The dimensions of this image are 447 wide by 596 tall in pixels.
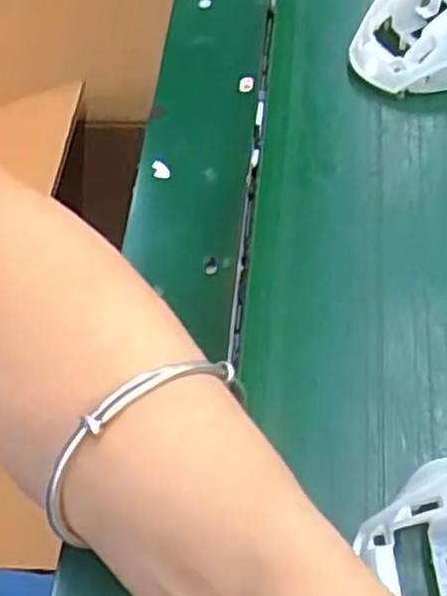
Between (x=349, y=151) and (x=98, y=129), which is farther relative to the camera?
(x=98, y=129)

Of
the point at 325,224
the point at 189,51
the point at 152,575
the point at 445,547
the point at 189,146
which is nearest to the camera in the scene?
the point at 152,575

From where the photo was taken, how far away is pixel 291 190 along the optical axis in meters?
0.32

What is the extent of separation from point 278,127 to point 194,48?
2.73 inches

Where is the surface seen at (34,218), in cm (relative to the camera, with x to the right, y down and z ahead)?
(-6.5, -2.7, 26.2)

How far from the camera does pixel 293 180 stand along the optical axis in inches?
12.79

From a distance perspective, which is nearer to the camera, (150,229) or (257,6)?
(150,229)

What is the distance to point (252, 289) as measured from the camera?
0.982ft

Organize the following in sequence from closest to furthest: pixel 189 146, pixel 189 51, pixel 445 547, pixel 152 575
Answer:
pixel 152 575 → pixel 445 547 → pixel 189 146 → pixel 189 51

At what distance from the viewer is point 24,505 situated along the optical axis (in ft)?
1.85

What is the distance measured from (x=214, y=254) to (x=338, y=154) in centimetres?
7.5

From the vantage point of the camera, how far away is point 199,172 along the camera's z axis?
33.1cm

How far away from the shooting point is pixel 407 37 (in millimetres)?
346

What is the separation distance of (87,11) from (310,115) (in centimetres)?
59.9

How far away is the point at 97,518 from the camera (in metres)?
0.20

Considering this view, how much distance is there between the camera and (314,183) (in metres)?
0.32

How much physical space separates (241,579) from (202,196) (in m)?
0.19

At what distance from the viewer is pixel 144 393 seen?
205 mm

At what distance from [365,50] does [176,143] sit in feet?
0.32

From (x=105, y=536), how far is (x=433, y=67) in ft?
0.80

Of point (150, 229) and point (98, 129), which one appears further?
point (98, 129)

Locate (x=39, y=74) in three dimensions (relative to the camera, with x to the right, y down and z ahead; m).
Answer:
(-0.239, -0.290, 1.004)

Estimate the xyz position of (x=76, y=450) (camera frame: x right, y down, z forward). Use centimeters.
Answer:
(-4.0, 4.2, 20.5)
